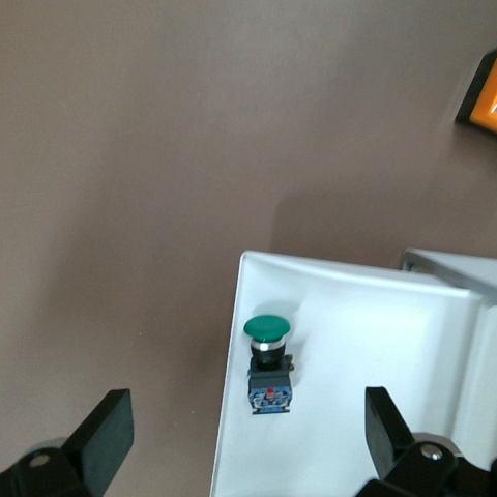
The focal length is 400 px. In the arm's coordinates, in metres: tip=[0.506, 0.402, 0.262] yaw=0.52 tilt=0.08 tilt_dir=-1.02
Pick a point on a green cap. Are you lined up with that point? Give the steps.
Green cap: at (266, 328)
Going straight down, the gripper lands at: (259, 281)
Error right in the image ≈ 0.007 m
Error up in the image ≈ -0.035 m
Image right, in the arm's axes = (cos(yaw), sin(yaw)) = (cos(0.52), sin(0.52)) = (0.868, 0.497)
Image up, in the arm's axes = (-sin(yaw), cos(yaw)) = (-0.497, 0.868)
Move = error right × image right + error up × image up = 0.007 × (0.868, 0.497) + (-0.035) × (-0.497, 0.868) = (0.023, -0.027) m
New position = tip + move = (0.506, 0.402) + (0.023, -0.027) = (0.529, 0.375) m
Distance to move = √(0.023² + (-0.027)²) = 0.035 m
Lined up (within 0.02 m)? 0.035 ≥ 0.02, so no
